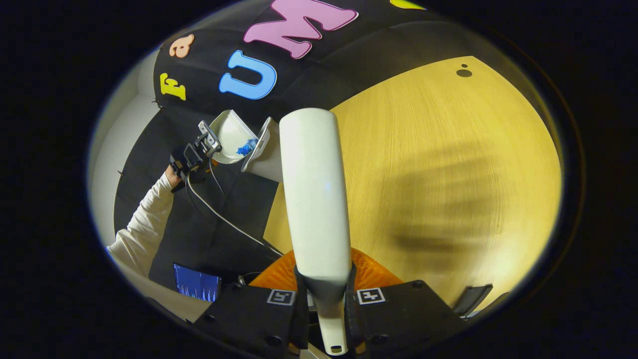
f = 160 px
The small white broom at 313,189 is how far from the camera?
88 mm
Looking at this photo, what's the depth of the surface at 373,231?
312 mm
Can you measure the bin at 264,160 to the small white broom at 313,189?
383 mm
From the camera's point of view, is the wooden desktop at 448,164 or the bin at 264,160 farther away?
The bin
which one is more distant the surface at 290,271 or the surface at 337,98
The surface at 337,98
Which is further off, the surface at 433,166 or the surface at 357,123?
The surface at 357,123
What distance separates the surface at 293,99 from the camera?
721 mm
If you stretched a string from the surface at 420,198 straight to the wooden desktop at 448,164, how long would it be?
91 mm
